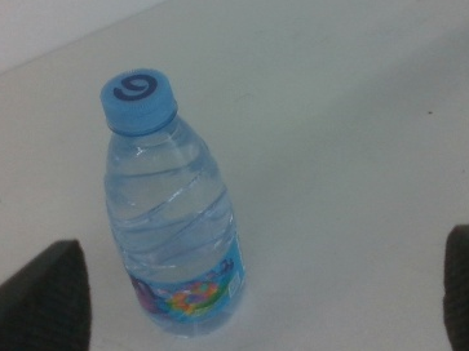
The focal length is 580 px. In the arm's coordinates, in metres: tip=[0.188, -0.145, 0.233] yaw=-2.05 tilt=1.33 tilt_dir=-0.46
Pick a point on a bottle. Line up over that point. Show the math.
Bottle: at (171, 214)
Going straight down, the gripper lands: below the image
Gap right in the image ≈ -0.056 m
Gap up in the image ≈ 0.123 m
Image right, in the arm's axes = (cos(yaw), sin(yaw)) = (cos(-2.05), sin(-2.05)) = (-0.461, -0.887)
Image up, in the arm's axes = (-sin(yaw), cos(yaw)) = (0.887, -0.461)
Move = gap right × image right + gap up × image up = -0.056 × (-0.461, -0.887) + 0.123 × (0.887, -0.461) = (0.135, -0.007) m
Goal = tip + move = (0.188, -0.145) + (0.135, -0.007) = (0.323, -0.152) m
Distance to move = √(0.135² + (-0.007)²) = 0.135 m
Lined up before the move (within 0.02 m)? 0.135 ≥ 0.02, so no
